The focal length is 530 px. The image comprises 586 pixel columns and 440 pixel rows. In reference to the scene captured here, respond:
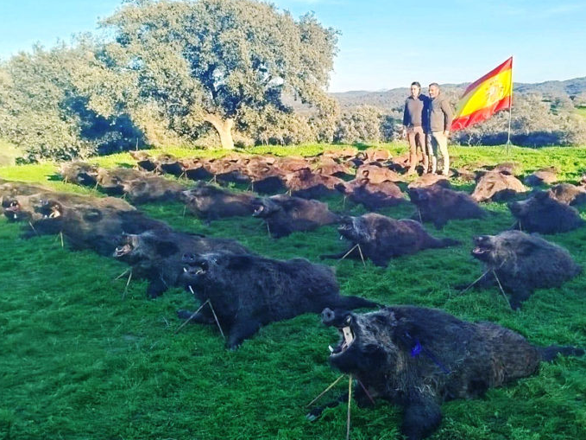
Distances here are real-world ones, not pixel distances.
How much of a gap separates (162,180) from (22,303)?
812cm

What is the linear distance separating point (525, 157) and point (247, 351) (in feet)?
58.4

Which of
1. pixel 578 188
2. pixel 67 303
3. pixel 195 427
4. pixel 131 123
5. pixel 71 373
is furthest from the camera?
pixel 131 123

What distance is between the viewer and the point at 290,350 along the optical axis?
5965mm

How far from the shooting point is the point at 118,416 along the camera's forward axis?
15.9ft

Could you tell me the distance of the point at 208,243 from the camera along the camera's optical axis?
9.16m

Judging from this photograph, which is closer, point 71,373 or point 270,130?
point 71,373

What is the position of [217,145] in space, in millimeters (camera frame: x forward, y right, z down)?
(32212, -4423, -4440)

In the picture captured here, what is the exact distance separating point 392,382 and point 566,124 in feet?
128

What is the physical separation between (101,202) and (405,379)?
9631 mm

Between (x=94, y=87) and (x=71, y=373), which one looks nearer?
(x=71, y=373)

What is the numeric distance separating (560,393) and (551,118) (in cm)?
4029

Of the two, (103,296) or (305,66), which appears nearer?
(103,296)

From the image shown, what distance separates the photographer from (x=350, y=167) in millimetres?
19252

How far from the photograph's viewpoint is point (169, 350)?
6.13 metres

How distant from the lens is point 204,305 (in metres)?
6.79

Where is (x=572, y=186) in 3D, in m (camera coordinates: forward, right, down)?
(12.87, 7.17, -0.87)

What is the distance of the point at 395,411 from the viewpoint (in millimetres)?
4580

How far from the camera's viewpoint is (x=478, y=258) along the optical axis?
7.63m

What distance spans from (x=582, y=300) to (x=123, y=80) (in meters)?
26.5

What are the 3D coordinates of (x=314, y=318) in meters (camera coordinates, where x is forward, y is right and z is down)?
(6.92, 0.29, 1.29)

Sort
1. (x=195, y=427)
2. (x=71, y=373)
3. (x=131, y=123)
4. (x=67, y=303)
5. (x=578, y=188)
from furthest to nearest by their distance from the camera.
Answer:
(x=131, y=123)
(x=578, y=188)
(x=67, y=303)
(x=71, y=373)
(x=195, y=427)

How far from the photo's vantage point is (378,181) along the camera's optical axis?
15.0 metres
